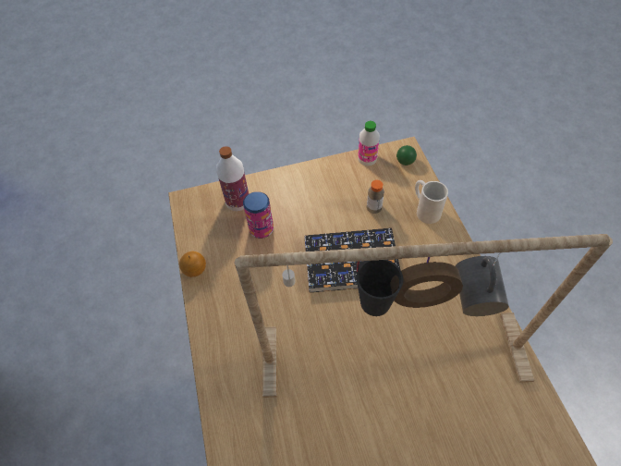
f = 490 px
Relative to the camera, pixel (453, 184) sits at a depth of 2.2 metres.
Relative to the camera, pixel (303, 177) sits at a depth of 1.4 metres.
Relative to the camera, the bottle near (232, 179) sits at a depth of 1.2 metres.
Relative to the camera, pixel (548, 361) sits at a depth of 1.7 metres.
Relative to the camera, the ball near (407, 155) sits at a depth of 1.4 metres.
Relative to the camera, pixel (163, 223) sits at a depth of 2.1 metres.
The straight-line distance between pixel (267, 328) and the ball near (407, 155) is 0.6 metres.
